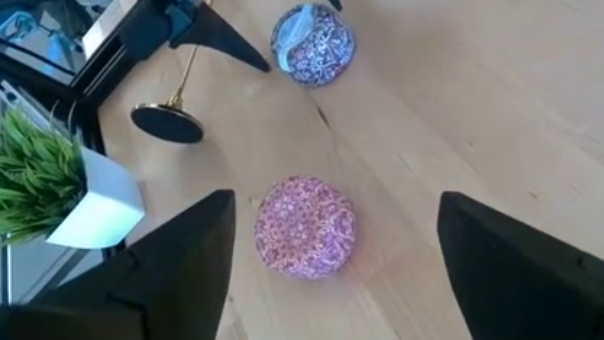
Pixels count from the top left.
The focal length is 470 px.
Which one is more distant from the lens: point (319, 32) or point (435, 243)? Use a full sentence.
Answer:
Checking point (319, 32) against point (435, 243), the farther from the camera turns out to be point (319, 32).
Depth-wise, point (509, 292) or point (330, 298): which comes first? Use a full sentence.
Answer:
From the camera's viewpoint, the closer of point (509, 292) and point (330, 298) is point (509, 292).
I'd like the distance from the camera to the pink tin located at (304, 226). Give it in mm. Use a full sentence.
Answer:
The photo places the pink tin located at (304, 226) at a depth of 286 mm.
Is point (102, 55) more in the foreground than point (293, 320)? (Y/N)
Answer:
N
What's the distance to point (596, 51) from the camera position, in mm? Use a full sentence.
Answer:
Point (596, 51) has a depth from the camera of 256 mm.
